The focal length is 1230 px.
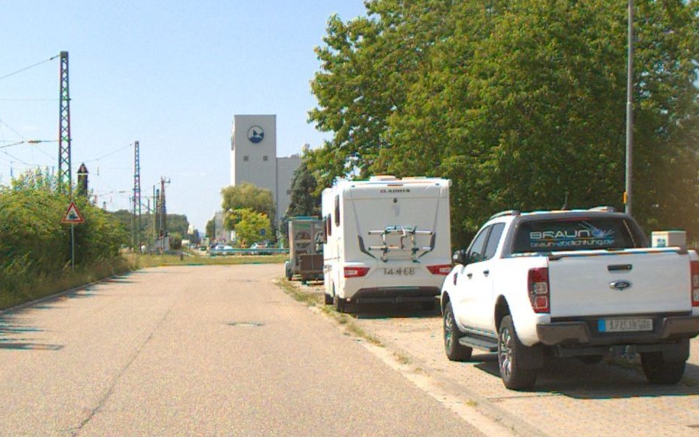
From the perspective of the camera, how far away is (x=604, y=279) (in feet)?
40.5

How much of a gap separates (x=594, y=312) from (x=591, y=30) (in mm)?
21684

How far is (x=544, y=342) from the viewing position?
13080mm

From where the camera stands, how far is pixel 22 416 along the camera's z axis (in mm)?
10636

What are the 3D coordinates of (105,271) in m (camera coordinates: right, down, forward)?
(-10.15, 2.11, 50.58)

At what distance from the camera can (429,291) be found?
2585cm

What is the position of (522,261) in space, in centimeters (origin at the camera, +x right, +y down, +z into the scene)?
(176, 43, 1283)

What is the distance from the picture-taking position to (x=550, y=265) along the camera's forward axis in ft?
40.3

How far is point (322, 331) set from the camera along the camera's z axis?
2196 centimetres

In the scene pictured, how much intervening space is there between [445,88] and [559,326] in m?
20.7

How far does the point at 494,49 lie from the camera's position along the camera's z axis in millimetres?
32566

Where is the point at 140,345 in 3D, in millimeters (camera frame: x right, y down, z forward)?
(-3185, 1846, 18533)

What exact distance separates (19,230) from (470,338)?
62.5 ft

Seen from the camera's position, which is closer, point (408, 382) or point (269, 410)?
point (269, 410)

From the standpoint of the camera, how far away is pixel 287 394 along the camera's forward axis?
41.4 feet

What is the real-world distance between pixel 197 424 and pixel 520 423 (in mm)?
2757

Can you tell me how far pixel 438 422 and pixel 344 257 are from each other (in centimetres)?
1490

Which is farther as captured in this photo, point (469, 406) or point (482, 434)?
point (469, 406)

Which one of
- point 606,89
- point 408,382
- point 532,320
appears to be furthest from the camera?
point 606,89

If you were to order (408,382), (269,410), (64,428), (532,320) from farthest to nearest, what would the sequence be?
1. (408,382)
2. (532,320)
3. (269,410)
4. (64,428)

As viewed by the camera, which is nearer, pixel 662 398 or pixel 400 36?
pixel 662 398

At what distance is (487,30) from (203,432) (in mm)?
24901

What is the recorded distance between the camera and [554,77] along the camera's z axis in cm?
3104
